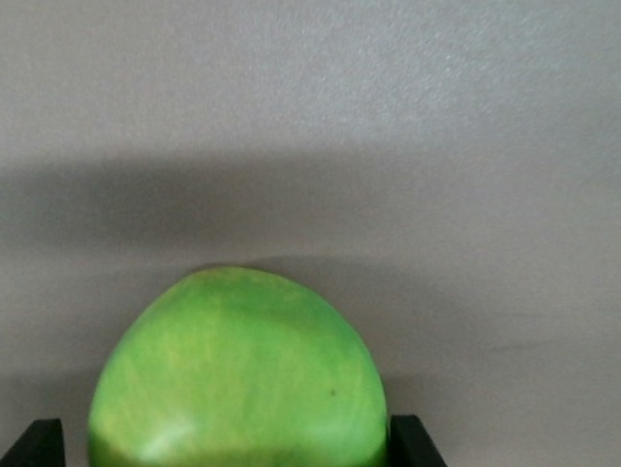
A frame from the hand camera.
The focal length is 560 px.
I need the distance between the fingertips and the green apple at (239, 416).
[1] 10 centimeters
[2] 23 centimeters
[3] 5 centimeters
[3]
